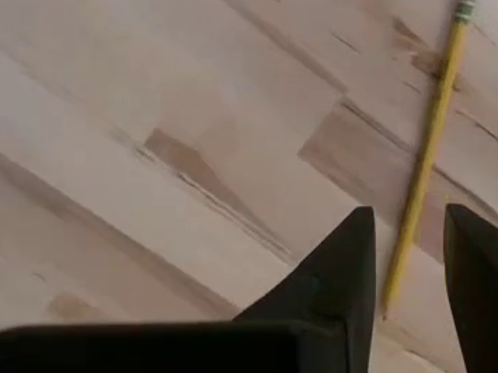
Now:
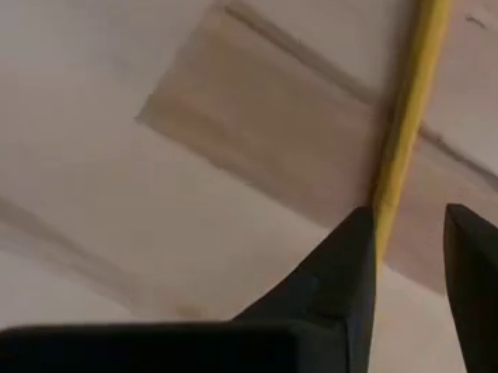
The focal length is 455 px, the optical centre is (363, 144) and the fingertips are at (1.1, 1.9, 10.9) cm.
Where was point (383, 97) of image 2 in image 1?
[415, 149]
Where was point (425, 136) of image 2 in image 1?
[437, 171]
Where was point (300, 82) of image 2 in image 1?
[376, 140]
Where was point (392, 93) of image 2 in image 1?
[420, 147]
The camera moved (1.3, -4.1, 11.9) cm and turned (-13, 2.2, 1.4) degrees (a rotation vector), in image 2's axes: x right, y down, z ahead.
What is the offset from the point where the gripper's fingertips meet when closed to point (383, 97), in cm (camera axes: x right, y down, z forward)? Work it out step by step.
Match in image 1: (415, 149)
Lens distortion: small
Corrected for the turn = (415, 149) rotated by (13, -2.2, -1.4) degrees = (397, 43)
Shift in y = 43 − 97 = -54 px
Pixels from centre = 43 − 144 = -101 px
Depth = (focal length × move down − pixels from centre × move ahead) ÷ shift = (455 × (-4.1) − (-101) × 11.9) ÷ (-54) = (-1865.5 − (-1201.9)) ÷ (-54) = -663.6 ÷ (-54) = 12.3 cm
Right of the camera = (x − centre x) × depth ÷ focal length = (383 − 363) × 12.3 ÷ 455 = 0.5 cm
Down from the camera = (y − centre y) × depth ÷ focal length = (97 − 144) × 12.3 ÷ 455 = -1.3 cm
From the fingertips = (right, down, depth) − fingertips = (0.5, -1.3, 12.3) − (1.1, 1.9, 10.9) = (-0.6, -3.2, 1.4) cm
Is that point where the fingertips would close? no
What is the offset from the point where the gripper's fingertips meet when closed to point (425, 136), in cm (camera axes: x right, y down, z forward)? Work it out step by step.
Match in image 1: (437, 171)
Lens distortion: small
Corrected for the turn = (437, 171) rotated by (13, -2.2, -1.4) degrees = (419, 66)
Shift in y = 66 − 136 = -70 px
Pixels from centre = 66 − 144 = -78 px
Depth = (focal length × move down − pixels from centre × move ahead) ÷ shift = (455 × (-4.1) − (-78) × 11.9) ÷ (-70) = (-1865.5 − (-928.2)) ÷ (-70) = -937.3 ÷ (-70) = 13.4 cm
Right of the camera = (x − centre x) × depth ÷ focal length = (425 − 363) × 13.4 ÷ 455 = 1.8 cm
Down from the camera = (y − centre y) × depth ÷ focal length = (136 − 144) × 13.4 ÷ 455 = -0.2 cm
From the fingertips = (right, down, depth) − fingertips = (1.8, -0.2, 13.4) − (1.1, 1.9, 10.9) = (0.7, -2.1, 2.5) cm
Is that point where the fingertips would close? no
